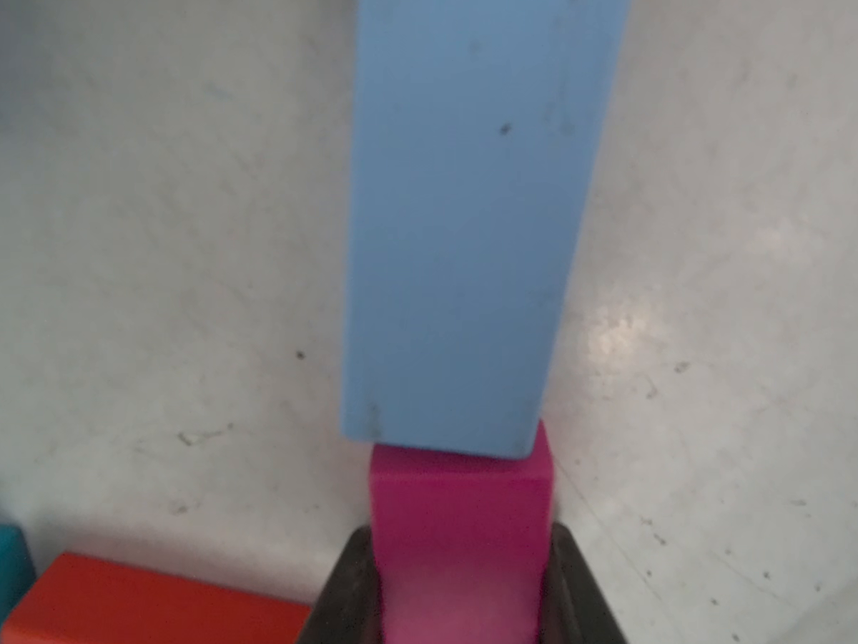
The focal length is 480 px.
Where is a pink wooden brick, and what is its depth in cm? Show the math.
Location: (462, 510)
Endpoints: (378, 568), (544, 568)
Size in pixels = 544 - 378 = 166 px
Actual size: about 2.6 cm
Depth = focal length * actual size / size in pixels = 480 * 2.6 / 166 = 7.5 cm
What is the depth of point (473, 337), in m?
0.064
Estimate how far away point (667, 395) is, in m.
0.086
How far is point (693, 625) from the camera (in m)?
0.107
